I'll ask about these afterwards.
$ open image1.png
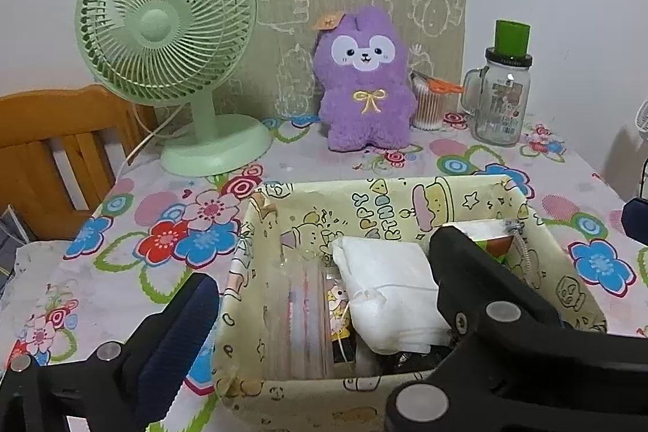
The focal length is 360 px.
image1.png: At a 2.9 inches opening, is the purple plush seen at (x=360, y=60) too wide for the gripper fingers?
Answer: yes
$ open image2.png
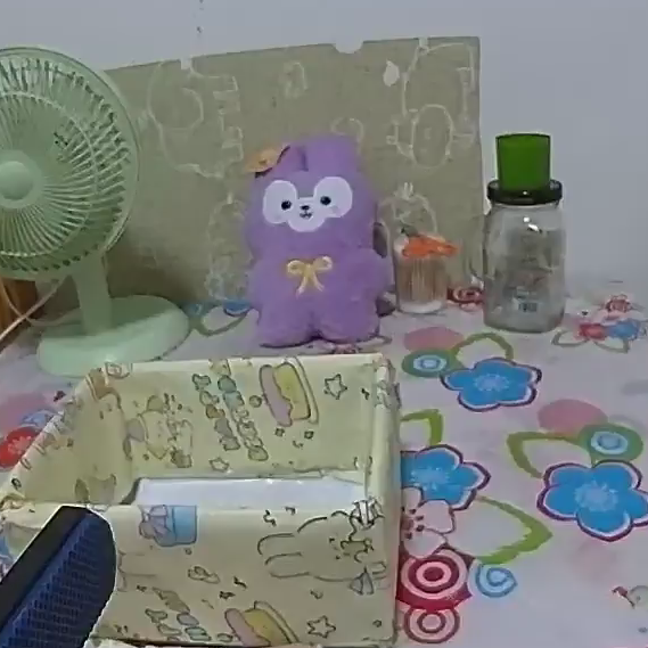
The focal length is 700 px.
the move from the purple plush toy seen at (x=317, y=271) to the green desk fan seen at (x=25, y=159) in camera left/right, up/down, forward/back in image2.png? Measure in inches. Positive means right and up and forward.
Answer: -9.4, +3.6, -5.6
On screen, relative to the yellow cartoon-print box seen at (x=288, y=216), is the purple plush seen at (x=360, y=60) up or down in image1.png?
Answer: up
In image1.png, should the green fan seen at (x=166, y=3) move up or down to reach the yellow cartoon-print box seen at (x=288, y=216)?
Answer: down
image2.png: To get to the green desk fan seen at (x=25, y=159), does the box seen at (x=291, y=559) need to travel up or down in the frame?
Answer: up
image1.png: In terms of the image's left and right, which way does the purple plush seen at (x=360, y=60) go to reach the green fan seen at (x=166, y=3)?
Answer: left
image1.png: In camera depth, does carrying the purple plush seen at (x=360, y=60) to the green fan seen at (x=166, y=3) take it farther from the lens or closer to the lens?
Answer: closer
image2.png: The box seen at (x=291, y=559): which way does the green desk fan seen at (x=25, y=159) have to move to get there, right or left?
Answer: right
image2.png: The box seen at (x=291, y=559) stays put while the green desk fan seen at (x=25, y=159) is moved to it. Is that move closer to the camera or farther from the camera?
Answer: closer
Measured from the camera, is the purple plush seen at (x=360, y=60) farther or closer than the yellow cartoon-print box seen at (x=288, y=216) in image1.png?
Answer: farther
